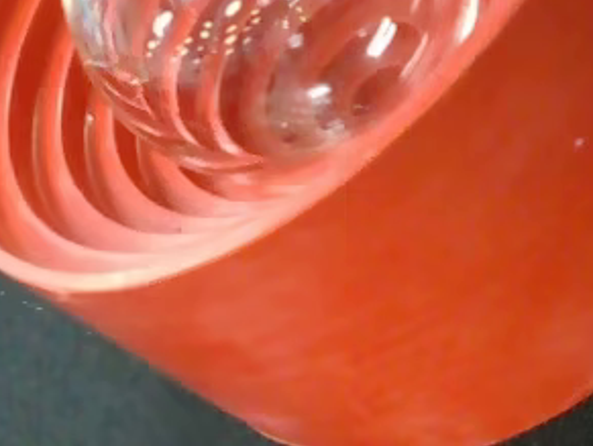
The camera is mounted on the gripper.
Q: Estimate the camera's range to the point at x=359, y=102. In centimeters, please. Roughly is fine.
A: 15 cm, roughly.
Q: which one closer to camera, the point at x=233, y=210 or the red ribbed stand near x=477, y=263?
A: The red ribbed stand near x=477, y=263.
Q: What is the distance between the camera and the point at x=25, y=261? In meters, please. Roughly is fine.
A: About 0.14 m from the camera.
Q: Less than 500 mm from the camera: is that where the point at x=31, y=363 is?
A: yes
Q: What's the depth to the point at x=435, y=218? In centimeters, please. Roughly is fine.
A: About 12 cm.
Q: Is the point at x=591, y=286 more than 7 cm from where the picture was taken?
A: yes
